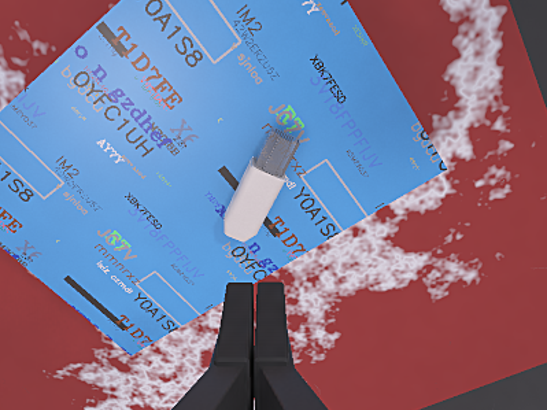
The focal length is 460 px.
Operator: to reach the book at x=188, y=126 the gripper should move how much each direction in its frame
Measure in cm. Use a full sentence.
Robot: The arm brings its fingertips to the book at x=188, y=126 by translating the gripper 2.8 centimeters to the left, 3.2 centimeters up and 8.8 centimeters forward.
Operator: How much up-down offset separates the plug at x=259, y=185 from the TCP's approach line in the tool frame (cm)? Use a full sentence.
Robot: In the wrist view, the vertical jog that puts the tool tip in line with the plug at x=259, y=185 is 1.2 centimeters up.
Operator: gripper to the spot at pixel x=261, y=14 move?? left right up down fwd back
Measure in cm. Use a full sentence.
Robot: Seen from the gripper's frame, the fingertips reach the spot at pixel x=261, y=14 by moving 0.1 centimeters to the right, 7.2 centimeters up and 8.2 centimeters forward.
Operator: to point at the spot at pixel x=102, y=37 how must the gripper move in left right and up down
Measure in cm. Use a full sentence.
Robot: The sideways and vertical offset from the gripper's axis to the spot at pixel x=102, y=37 is 5.6 centimeters to the left and 6.5 centimeters up.
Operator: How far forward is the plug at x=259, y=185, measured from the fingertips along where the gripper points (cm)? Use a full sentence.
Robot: Along the tool axis, the plug at x=259, y=185 sits beyond the tool tip by 7.7 centimeters.
